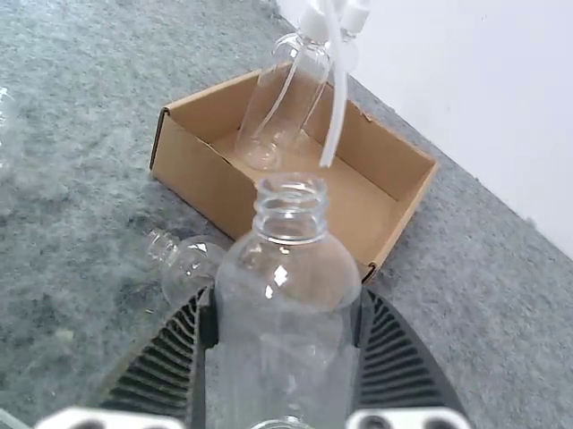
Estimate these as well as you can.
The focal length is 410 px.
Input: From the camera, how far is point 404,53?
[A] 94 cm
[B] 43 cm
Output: [B]
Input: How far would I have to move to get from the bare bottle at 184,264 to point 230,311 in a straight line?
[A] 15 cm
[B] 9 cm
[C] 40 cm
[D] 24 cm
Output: [B]
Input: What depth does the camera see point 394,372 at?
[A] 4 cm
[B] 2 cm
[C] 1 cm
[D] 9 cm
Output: [D]
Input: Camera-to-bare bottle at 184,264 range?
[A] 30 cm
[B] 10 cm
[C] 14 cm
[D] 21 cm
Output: [D]
